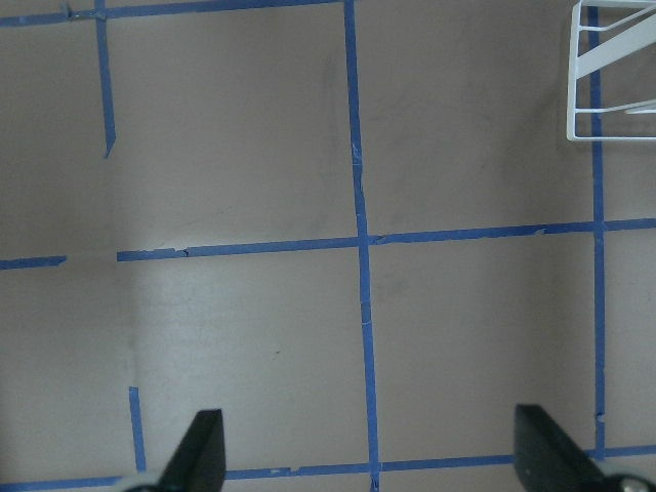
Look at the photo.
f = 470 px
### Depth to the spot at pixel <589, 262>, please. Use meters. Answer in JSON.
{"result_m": 0.478}

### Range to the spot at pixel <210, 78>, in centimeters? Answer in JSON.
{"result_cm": 46.4}

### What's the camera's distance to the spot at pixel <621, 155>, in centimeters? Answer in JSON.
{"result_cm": 46.8}

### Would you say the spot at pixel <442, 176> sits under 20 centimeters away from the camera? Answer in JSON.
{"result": false}

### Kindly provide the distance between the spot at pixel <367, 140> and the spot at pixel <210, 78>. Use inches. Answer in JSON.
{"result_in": 6.5}

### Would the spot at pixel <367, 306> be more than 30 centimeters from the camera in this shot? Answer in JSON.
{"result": true}

